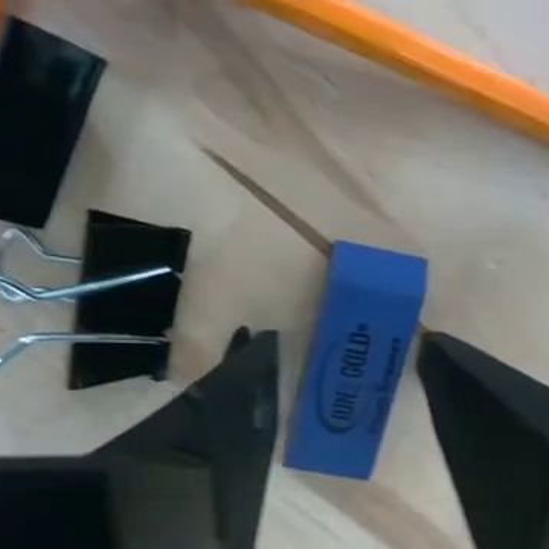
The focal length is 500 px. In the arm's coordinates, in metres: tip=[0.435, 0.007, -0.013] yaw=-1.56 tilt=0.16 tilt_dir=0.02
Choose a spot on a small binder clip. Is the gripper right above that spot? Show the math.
Small binder clip: at (133, 260)
Spot straight below the gripper: (365, 357)
Error right in the image ≈ -0.048 m
Error up in the image ≈ 0.023 m
Image right, in the arm's axes = (cos(yaw), sin(yaw)) = (cos(-1.56), sin(-1.56)) = (0.011, -1.000)
Image up, in the arm's axes = (-sin(yaw), cos(yaw)) = (1.000, 0.011)
Move = error right · image right + error up · image up = -0.048 · (0.011, -1.000) + 0.023 · (1.000, 0.011) = (0.022, 0.048) m
Target = tip + move = (0.435, 0.007) + (0.022, 0.048) = (0.457, 0.055) m
Length of the move = √(0.022² + 0.048²) = 0.053 m
Lined up (within 0.02 m)? 0.053 ≥ 0.02, so no
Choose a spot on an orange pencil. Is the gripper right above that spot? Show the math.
Orange pencil: at (340, 22)
Spot straight below the gripper: (365, 357)
Error right in the image ≈ -0.007 m
Error up in the image ≈ 0.065 m
Image right, in the arm's axes = (cos(yaw), sin(yaw)) = (cos(-1.56), sin(-1.56)) = (0.011, -1.000)
Image up, in the arm's axes = (-sin(yaw), cos(yaw)) = (1.000, 0.011)
Move = error right · image right + error up · image up = -0.007 · (0.011, -1.000) + 0.065 · (1.000, 0.011) = (0.065, 0.008) m
Target = tip + move = (0.435, 0.007) + (0.065, 0.008) = (0.500, 0.015) m
Length of the move = √(0.065² + 0.008²) = 0.065 m
Lined up (within 0.02 m)? 0.065 ≥ 0.02, so no
